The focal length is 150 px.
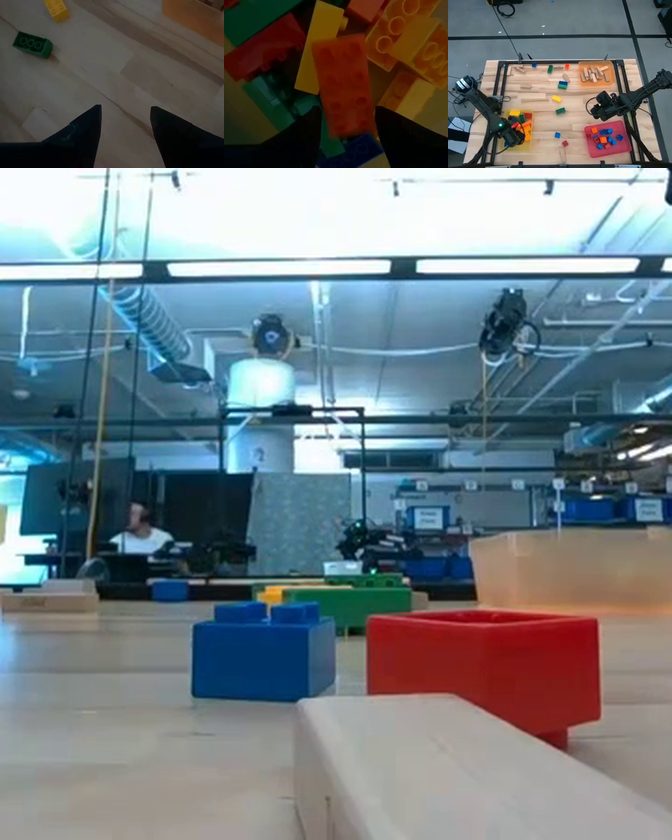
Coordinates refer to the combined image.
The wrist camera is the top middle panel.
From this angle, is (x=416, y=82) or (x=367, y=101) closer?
(x=367, y=101)

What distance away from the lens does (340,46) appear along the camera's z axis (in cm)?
8.7

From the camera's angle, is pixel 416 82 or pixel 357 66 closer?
pixel 357 66

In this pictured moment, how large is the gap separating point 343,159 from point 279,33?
118 mm

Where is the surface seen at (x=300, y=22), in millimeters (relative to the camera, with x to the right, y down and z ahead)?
(-25, -43, 107)

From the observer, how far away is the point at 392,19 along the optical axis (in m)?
0.102

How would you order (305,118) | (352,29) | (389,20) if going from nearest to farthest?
(305,118) < (389,20) < (352,29)

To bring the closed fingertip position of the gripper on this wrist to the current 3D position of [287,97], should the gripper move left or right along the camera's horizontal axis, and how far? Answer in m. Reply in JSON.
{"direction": "left", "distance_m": 0.050}

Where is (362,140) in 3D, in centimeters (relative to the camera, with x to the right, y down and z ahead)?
(2.3, 4.9, 13.1)

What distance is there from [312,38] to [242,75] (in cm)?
6.0

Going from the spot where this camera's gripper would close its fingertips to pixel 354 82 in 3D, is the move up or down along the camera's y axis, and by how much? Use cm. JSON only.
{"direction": "up", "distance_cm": 2.1}

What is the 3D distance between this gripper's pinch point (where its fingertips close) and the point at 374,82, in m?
0.048

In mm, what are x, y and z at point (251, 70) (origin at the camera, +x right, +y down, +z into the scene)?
(-62, -10, 111)

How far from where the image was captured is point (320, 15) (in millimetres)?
93

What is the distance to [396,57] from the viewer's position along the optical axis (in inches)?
4.22

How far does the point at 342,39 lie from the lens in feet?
0.285

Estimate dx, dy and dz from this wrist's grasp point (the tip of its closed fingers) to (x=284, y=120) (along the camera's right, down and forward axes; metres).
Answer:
(-0.053, 0.011, 0.016)

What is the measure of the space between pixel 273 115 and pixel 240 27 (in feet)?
0.229

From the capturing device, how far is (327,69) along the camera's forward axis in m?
0.091

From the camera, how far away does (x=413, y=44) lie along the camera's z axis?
101 mm

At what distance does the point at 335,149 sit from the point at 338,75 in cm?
6.8

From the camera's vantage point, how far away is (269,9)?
98 mm

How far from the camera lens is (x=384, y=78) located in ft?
0.474

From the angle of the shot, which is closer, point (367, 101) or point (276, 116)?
point (367, 101)

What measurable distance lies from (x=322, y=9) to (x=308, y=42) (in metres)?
0.022

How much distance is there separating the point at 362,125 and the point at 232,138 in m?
0.117

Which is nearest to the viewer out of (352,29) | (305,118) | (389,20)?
(305,118)
